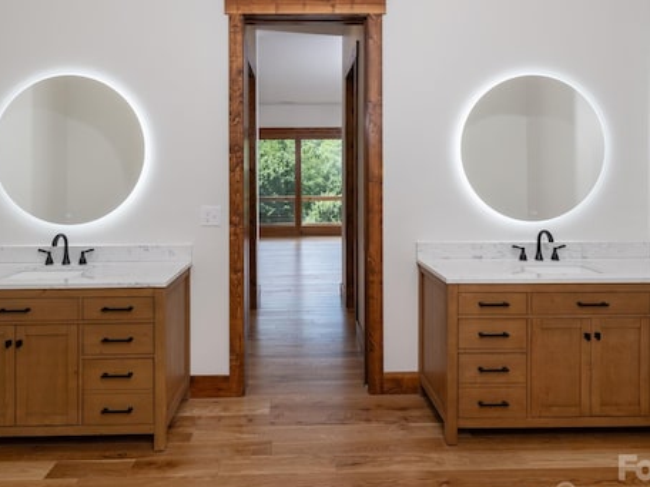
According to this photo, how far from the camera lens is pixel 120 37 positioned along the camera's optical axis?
3.32m

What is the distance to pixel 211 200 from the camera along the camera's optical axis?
3.39 m

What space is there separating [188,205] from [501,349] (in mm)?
1768

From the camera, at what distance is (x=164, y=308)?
2.73 m

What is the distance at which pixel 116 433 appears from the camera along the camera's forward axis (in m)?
2.73

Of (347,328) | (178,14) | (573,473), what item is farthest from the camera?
(347,328)

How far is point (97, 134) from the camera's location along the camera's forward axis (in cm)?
335

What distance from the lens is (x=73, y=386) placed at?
2.70 meters

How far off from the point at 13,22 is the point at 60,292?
5.23 feet

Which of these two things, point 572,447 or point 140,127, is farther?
point 140,127

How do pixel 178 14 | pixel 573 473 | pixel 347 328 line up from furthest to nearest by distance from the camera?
pixel 347 328, pixel 178 14, pixel 573 473

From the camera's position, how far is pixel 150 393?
2.73 meters

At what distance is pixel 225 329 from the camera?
344 cm

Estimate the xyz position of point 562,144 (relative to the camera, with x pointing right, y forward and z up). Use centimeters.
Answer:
(132, 352, 55)

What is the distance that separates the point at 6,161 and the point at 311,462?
7.35 feet

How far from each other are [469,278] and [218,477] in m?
1.36

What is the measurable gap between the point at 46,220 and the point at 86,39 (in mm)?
998

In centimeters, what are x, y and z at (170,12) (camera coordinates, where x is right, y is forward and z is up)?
(-84, 333, 125)

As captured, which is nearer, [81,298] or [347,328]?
[81,298]

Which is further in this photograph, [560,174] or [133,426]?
[560,174]

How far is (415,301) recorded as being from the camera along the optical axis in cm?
351

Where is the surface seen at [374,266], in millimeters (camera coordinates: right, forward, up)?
(271, 3469, -130)

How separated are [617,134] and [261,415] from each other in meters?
2.47
